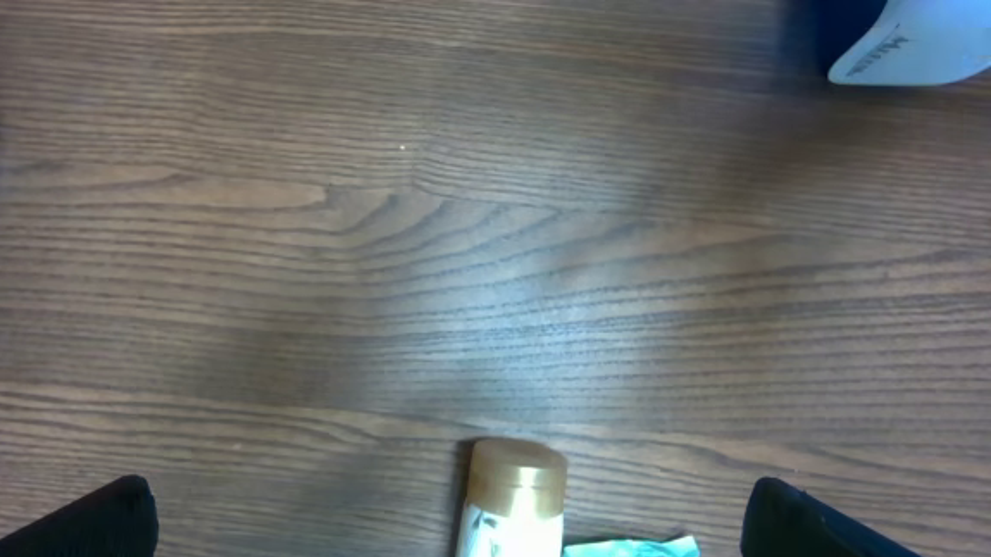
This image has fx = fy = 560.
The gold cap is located 17.4 centimeters from the end effector's fingertips.
